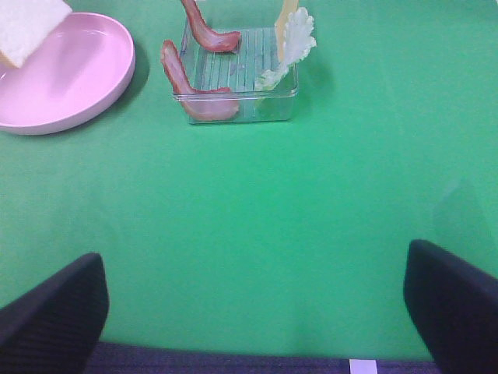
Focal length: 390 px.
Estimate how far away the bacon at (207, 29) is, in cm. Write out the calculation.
True size ≈ 7.0 cm
Opposite edges: (187, 15), (234, 49)
Size in pixels = √((234 − 187)² + (49 − 15)²) = 58 px
Depth = focal length × true size / size in pixels = 390 × 7.0 / 58 = 47.1 cm
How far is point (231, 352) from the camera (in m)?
0.305
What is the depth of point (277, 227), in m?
0.360
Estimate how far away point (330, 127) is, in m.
0.423
